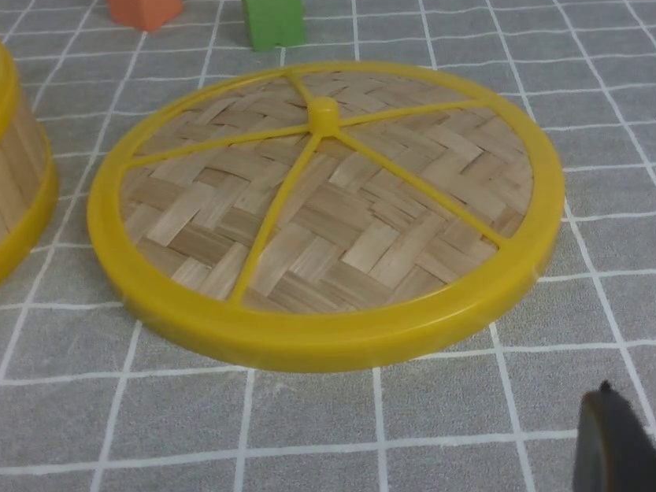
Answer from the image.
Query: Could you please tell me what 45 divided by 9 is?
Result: 45 divided by 9 is 5.
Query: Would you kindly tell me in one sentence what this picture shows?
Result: A round woven lid with a yellow rim and yellow spokes lies on a grey cloth with a white grid pattern.
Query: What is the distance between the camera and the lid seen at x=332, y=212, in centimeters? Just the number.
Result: 30.3
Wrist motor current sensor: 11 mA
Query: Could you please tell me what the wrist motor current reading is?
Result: The wrist motor current reading is 11 mA.
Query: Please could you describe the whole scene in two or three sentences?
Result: A round lid of woven, straw-coloured strips with a yellow rim, spokes and a small central knob rests on a grey cloth with white grid lines. Part of a similar yellow-edged object is visible at the left, and the ends of an orange item and a green item show at the top. A dark object, perhaps part of the gripper, pokes in at the lower right.
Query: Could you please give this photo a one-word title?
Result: Basketry
